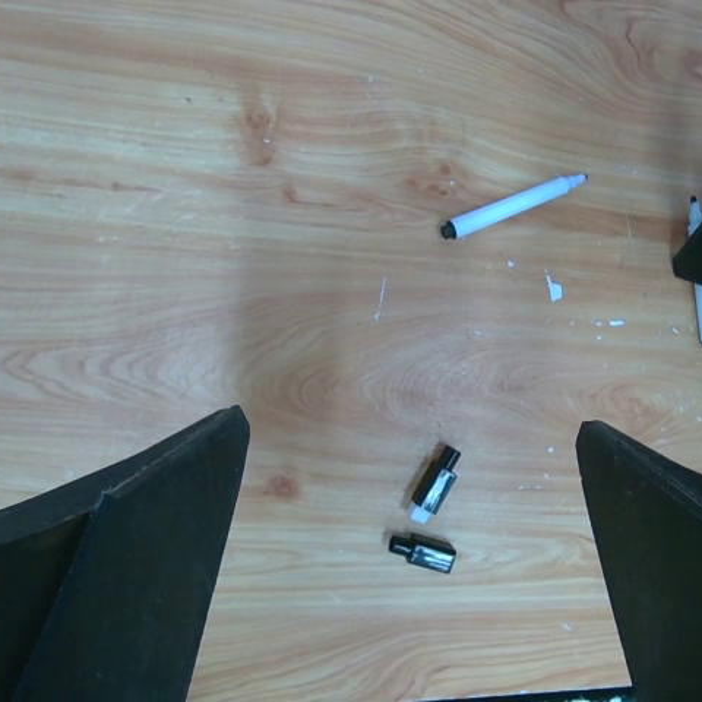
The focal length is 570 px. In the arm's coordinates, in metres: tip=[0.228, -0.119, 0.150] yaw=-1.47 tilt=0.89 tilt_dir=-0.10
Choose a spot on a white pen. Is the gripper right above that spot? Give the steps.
White pen: at (464, 225)
Where the gripper would land: (347, 390)
Error right in the image: about 0.055 m
Error up in the image: about 0.082 m
Image right, in the arm's axes = (cos(yaw), sin(yaw)) = (cos(-1.47), sin(-1.47)) = (0.101, -0.995)
Image up, in the arm's axes = (-sin(yaw), cos(yaw)) = (0.995, 0.101)
Move = error right * image right + error up * image up = 0.055 * (0.101, -0.995) + 0.082 * (0.995, 0.101) = (0.087, -0.046) m
New position = tip + move = (0.228, -0.119) + (0.087, -0.046) = (0.315, -0.165) m
Distance to move = sqrt(0.087^2 + (-0.046)^2) = 0.098 m
Lined up (within 0.02 m)? 0.098 >= 0.02, so no
